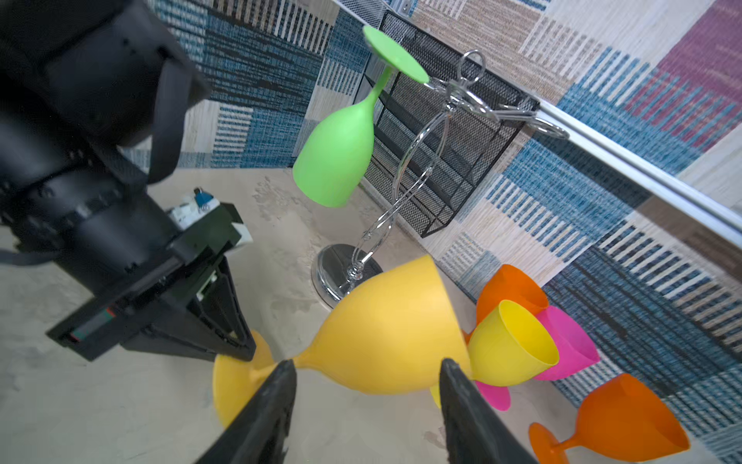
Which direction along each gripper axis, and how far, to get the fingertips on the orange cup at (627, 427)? right 32 centimetres, then down 26 centimetres, then forward 13 centimetres
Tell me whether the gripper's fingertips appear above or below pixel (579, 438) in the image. above
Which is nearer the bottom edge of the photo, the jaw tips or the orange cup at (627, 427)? the orange cup at (627, 427)
